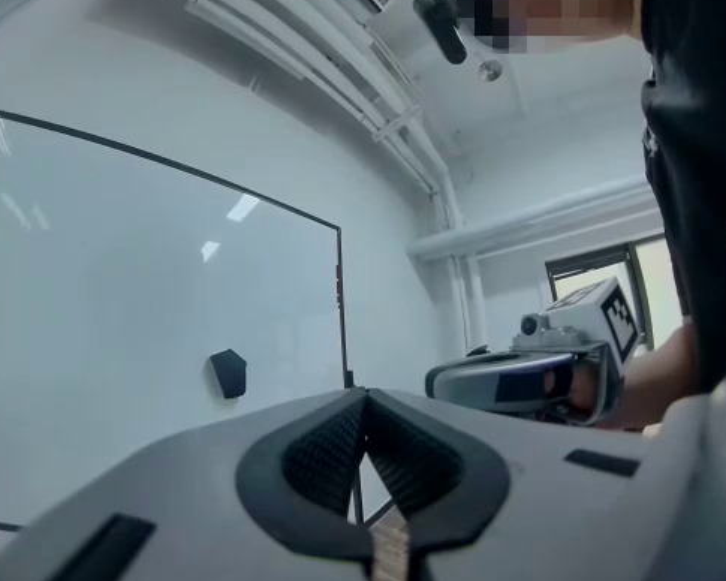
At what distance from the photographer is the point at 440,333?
2317 mm

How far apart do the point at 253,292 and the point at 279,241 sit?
0.194 metres

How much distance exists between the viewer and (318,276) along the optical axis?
808 mm

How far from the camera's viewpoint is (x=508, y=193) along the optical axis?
6.131ft

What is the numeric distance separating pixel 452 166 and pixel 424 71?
105.6 centimetres

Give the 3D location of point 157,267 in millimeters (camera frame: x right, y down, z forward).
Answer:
(-481, -48, 422)

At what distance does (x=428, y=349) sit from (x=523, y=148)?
231.0cm

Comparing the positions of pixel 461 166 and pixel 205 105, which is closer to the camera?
pixel 205 105

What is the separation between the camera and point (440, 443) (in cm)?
6.1

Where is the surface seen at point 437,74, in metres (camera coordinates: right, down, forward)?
(0.669, -1.932, 1.463)

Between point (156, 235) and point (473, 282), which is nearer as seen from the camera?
point (156, 235)

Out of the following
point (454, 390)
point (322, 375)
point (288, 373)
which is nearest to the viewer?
point (454, 390)

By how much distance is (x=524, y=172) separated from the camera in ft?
5.836

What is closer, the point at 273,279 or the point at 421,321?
the point at 273,279

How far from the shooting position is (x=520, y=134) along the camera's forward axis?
180.9cm

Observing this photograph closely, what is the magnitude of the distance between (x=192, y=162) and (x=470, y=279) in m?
2.248

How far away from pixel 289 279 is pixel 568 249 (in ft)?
7.876

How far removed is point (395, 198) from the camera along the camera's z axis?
217.1 cm

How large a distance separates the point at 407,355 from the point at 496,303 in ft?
3.371

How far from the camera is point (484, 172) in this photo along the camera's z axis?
201.8 cm

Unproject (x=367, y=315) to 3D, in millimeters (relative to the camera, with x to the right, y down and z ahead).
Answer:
(30, 166, 1505)

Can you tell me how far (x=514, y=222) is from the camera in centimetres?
153.3

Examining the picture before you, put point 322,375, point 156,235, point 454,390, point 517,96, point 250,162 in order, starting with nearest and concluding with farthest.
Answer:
point 454,390 < point 156,235 < point 322,375 < point 250,162 < point 517,96
